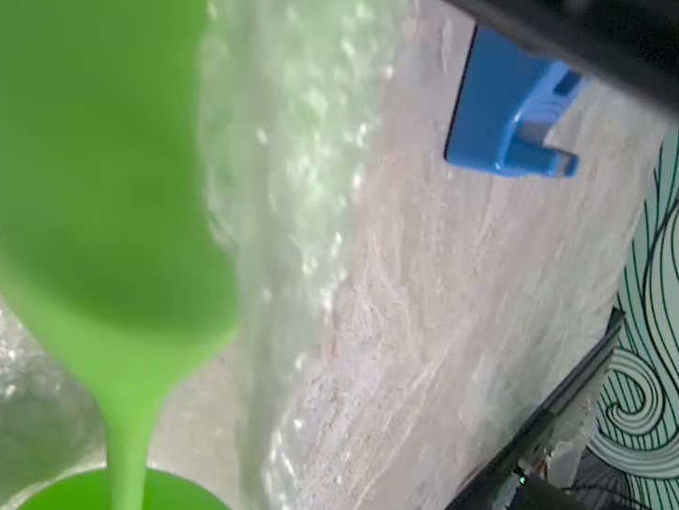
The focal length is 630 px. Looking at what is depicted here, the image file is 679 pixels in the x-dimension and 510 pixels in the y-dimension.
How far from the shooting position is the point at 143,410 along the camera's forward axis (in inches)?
4.39

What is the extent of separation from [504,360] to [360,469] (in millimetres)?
167

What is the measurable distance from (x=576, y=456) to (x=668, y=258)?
0.22m

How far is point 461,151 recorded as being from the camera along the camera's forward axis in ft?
0.93

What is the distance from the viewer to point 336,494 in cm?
33.2

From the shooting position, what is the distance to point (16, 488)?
0.525 feet

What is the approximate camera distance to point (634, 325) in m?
0.78

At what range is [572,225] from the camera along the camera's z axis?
0.49 metres

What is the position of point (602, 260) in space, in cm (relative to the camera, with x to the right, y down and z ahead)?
(21.8, 0.1, 60.6)

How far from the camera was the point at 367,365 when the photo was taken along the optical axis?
0.31 meters

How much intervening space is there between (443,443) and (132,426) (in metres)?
0.34

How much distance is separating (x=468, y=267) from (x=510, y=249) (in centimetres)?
5.4

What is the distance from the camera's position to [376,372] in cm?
32.0

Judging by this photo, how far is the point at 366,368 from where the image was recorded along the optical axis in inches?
12.15

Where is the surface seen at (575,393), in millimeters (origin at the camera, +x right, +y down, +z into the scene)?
(216, 121, 683)

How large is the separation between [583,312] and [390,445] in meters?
0.32

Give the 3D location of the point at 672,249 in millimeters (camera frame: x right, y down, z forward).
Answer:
(327, -10, 731)

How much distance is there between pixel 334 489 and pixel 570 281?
0.968 feet
